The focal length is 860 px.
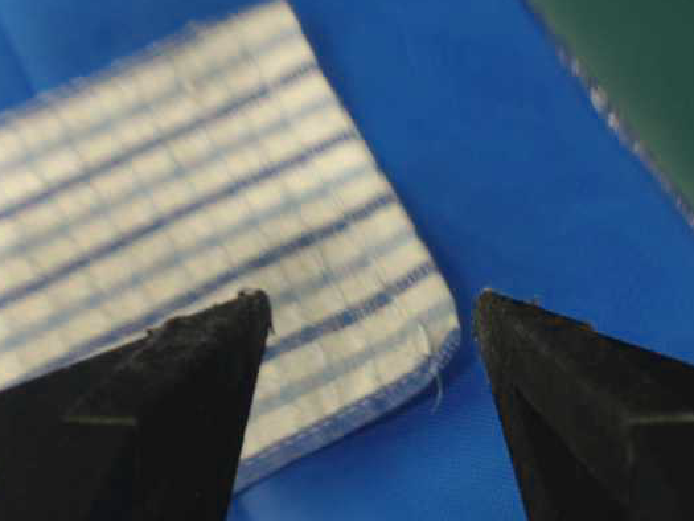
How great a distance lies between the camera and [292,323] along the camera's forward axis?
264mm

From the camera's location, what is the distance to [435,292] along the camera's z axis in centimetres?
26.7

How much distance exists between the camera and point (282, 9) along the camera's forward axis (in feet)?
1.00

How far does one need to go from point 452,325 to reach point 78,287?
0.12m

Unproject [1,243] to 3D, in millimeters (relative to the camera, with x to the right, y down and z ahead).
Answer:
(-109, -5, 273)

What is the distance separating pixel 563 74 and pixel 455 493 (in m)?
0.15

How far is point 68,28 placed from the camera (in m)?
0.31

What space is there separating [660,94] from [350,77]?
10.9 centimetres

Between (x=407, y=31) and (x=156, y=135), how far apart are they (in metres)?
0.10

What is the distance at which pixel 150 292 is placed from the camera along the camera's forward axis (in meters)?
0.27

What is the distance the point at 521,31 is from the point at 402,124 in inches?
2.34

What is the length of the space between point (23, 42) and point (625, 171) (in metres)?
0.21

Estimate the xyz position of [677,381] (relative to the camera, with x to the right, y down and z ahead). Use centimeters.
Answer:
(3.8, 1.4, 9.8)

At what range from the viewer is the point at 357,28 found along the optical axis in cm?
31.1

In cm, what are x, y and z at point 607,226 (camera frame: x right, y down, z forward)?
(8.6, -1.1, 28.2)

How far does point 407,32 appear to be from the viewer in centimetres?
31.1

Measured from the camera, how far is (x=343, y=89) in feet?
0.99

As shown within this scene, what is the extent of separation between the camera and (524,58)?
307mm
